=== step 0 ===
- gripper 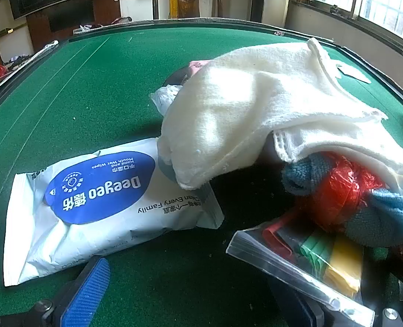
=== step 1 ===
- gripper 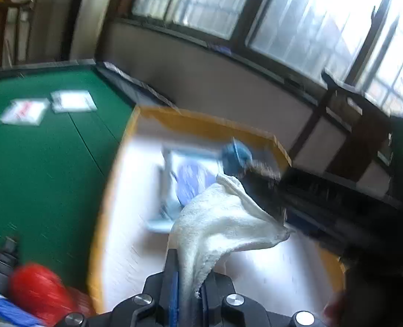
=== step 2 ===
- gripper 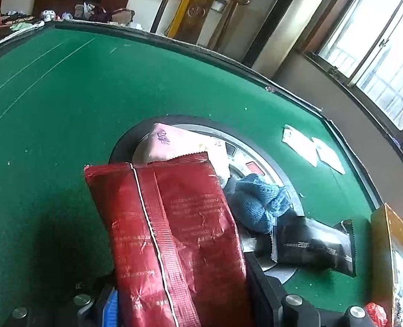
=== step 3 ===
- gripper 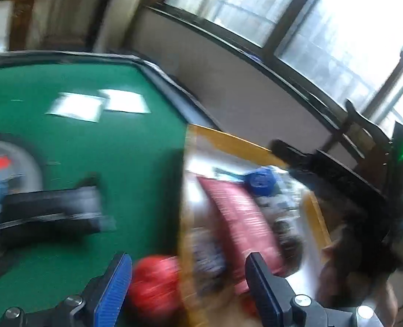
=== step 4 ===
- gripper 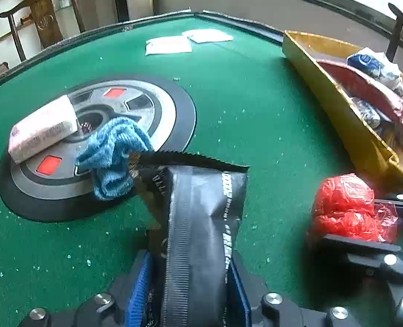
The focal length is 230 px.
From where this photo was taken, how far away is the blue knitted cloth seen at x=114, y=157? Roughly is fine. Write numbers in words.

fourteen centimetres

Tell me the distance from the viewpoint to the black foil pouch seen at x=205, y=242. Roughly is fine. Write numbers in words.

ten centimetres

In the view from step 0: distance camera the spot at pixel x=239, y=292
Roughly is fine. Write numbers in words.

eleven centimetres

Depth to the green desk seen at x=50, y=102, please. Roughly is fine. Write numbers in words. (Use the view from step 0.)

twenty-five centimetres

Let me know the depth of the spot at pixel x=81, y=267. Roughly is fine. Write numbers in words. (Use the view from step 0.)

eleven centimetres

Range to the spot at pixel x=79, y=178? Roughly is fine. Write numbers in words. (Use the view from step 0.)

fourteen centimetres

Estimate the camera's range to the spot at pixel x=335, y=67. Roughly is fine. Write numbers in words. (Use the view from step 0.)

forty centimetres

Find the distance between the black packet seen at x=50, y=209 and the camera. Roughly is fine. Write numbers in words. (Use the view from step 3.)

seventeen centimetres

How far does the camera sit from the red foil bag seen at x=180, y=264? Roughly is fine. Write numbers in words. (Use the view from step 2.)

ten centimetres

